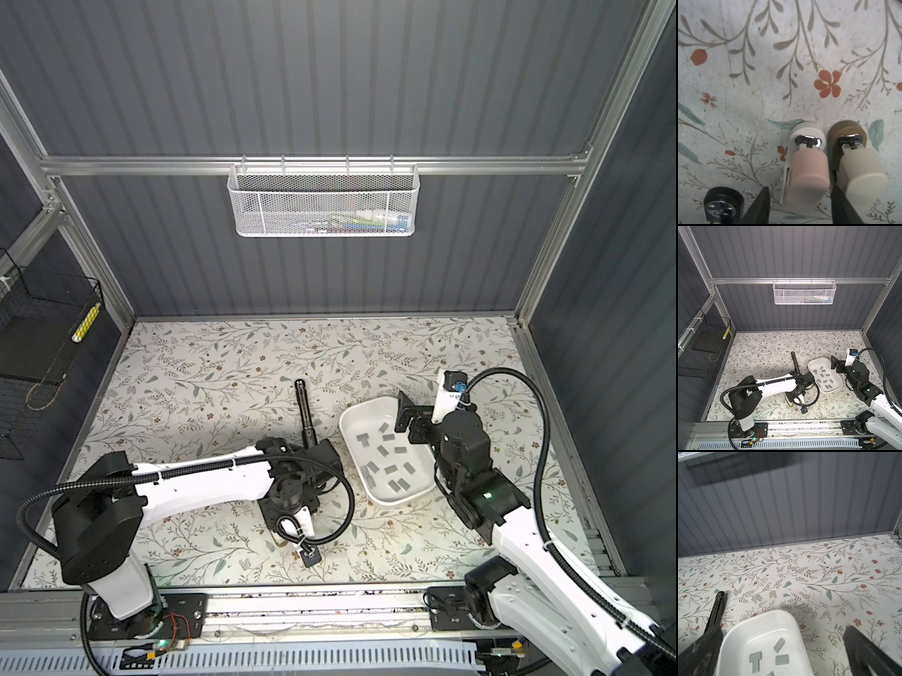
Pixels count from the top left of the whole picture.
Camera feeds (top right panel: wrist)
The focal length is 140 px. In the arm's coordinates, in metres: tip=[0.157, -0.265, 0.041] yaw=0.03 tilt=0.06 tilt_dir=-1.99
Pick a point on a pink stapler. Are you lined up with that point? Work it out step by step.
Pink stapler: at (807, 171)
Spot straight below the gripper: (799, 157)
Error right in the image ≈ 0.005 m
Error up in the image ≈ 0.032 m (measured in the arm's xy plane; from this camera angle, the point appears below the landing spot)
Image right, in the arm's axes = (cos(yaw), sin(yaw)) = (cos(0.03), sin(0.03)) = (1.000, 0.030)
Image up, in the arm's axes = (-sin(yaw), cos(yaw)) = (-0.030, 1.000)
Move = error right · image right + error up · image up = 0.005 · (1.000, 0.030) + 0.032 · (-0.030, 1.000) = (0.004, 0.032) m
Goal = tip + move = (0.157, -0.265) + (0.004, 0.032) = (0.161, -0.233) m
Length of the move = √(0.004² + 0.032²) = 0.032 m
Lined up (within 0.02 m)? 0.032 ≥ 0.02, so no
